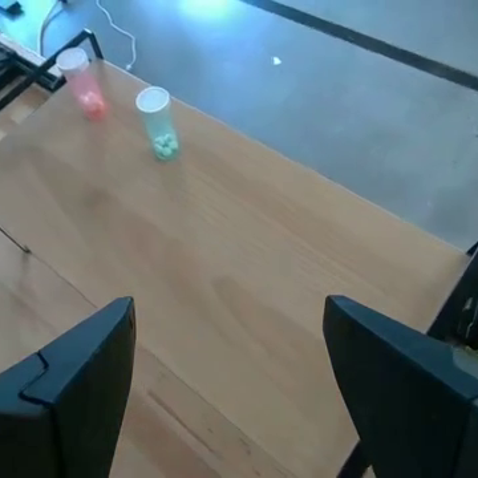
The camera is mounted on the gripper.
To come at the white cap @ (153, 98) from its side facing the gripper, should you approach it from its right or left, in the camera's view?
Right.
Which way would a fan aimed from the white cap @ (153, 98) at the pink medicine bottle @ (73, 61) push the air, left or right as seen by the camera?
Left.
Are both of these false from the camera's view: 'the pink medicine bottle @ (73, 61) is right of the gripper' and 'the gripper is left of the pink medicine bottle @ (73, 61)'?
Yes.
